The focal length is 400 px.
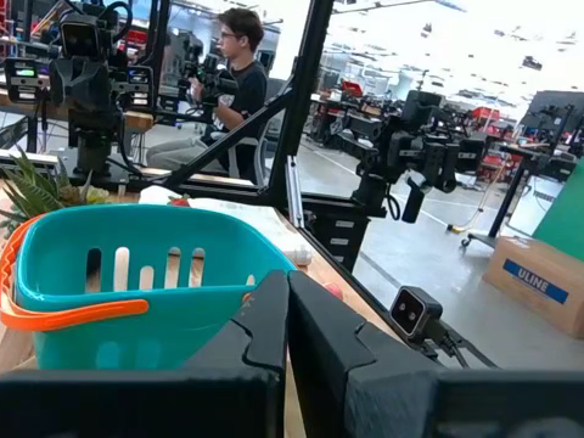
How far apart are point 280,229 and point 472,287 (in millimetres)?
2650

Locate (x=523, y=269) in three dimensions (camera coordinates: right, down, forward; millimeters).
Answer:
(1625, 358, 2913)

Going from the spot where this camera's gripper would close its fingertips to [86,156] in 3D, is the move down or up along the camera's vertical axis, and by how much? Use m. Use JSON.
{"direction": "up", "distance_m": 0.131}

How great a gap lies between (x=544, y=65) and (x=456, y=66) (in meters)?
0.87

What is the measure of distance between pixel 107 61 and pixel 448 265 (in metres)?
3.12

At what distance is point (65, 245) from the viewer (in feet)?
1.12

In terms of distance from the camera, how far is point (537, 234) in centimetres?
335.5

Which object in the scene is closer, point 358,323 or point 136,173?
point 358,323

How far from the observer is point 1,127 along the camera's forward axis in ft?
6.16

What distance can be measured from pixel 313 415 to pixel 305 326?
0.02 m

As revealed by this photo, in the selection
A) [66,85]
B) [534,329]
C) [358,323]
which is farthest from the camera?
[534,329]

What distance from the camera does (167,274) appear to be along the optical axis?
449mm

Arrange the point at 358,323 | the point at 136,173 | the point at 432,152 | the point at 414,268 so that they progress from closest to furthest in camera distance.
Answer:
1. the point at 358,323
2. the point at 136,173
3. the point at 432,152
4. the point at 414,268

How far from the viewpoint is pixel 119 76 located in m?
0.54

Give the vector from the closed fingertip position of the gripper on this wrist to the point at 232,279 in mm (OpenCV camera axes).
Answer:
(-65, 45, 312)

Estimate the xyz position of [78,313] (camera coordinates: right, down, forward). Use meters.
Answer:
(-0.131, 0.058, 0.228)

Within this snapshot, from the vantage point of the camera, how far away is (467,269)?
3240mm

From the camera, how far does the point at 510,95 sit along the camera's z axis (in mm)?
4752

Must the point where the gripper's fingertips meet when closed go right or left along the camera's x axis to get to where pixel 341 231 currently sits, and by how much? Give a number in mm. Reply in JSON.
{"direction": "right", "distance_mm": 112}

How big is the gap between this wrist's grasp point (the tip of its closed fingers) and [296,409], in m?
0.25

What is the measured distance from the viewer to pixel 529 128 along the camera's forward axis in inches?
137.41

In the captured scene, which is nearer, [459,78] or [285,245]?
[285,245]

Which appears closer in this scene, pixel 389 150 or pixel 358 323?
pixel 358 323

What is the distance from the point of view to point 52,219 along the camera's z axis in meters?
0.33

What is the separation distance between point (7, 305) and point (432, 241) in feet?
12.29

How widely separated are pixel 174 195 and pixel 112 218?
293 mm

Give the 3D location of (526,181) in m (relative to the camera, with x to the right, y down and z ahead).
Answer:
(1.933, -0.307, 3.437)
